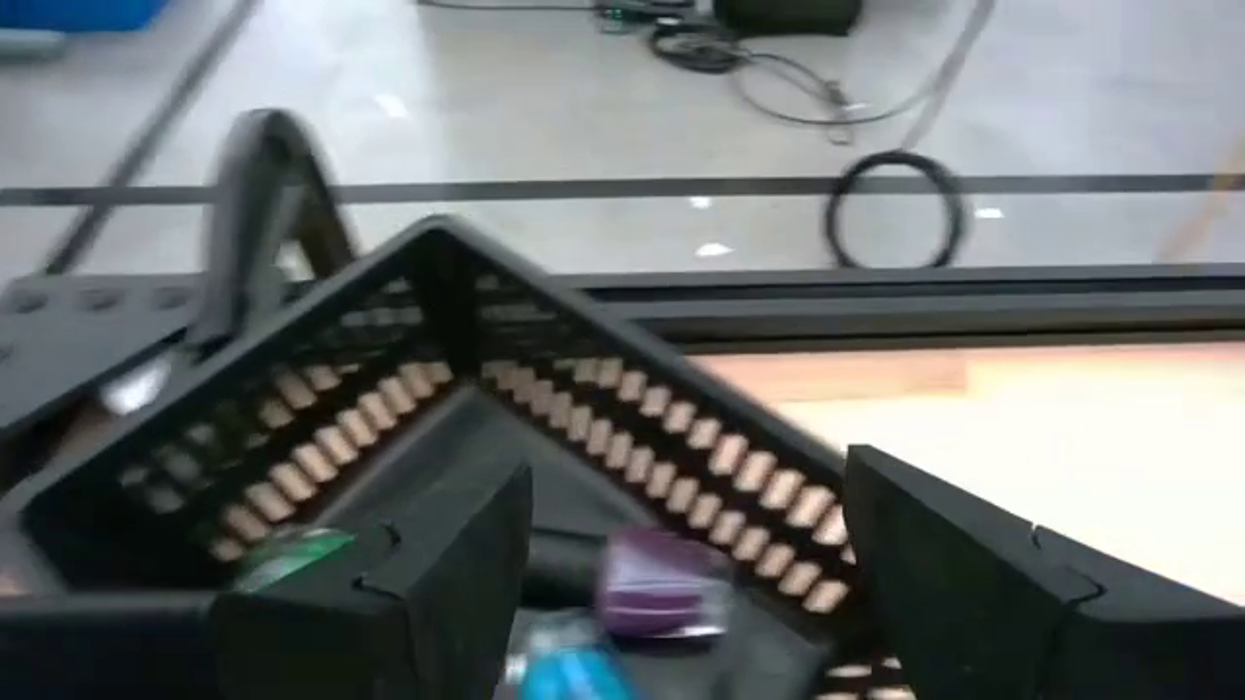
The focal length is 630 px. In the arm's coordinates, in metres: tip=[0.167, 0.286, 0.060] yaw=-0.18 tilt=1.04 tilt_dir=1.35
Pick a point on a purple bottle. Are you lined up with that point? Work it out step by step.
Purple bottle: at (662, 582)
Spot straight below the gripper: (657, 566)
Offset right in the picture ≈ 0.002 m
Offset up in the picture ≈ -0.004 m
Picture right, in the arm's axes = (cos(yaw), sin(yaw)) = (cos(-0.18), sin(-0.18)) = (0.984, -0.179)
Picture up, in the arm's axes = (-sin(yaw), cos(yaw)) = (0.179, 0.984)
Move = offset right * picture right + offset up * picture up = 0.002 * (0.984, -0.179) + (-0.004) * (0.179, 0.984) = (0.001, -0.004) m
Target = tip + move = (0.167, 0.286) + (0.001, -0.004) = (0.168, 0.282) m
Distance to move = sqrt(0.001^2 + (-0.004)^2) = 0.004 m
Lined up (within 0.02 m)? 0.004 < 0.02, so yes
